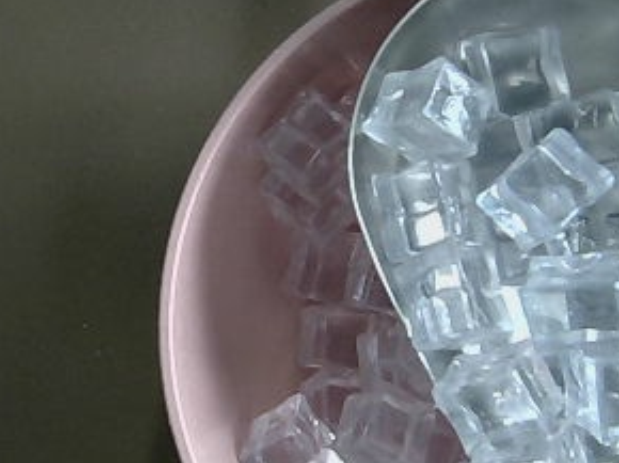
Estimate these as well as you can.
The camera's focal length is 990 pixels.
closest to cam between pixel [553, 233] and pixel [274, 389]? pixel [553, 233]
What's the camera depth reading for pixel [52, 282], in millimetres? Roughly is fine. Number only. 336
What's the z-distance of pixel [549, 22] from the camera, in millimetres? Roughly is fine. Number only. 260
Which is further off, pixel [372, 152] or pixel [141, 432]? pixel [141, 432]
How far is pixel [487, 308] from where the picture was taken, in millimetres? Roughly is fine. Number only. 257
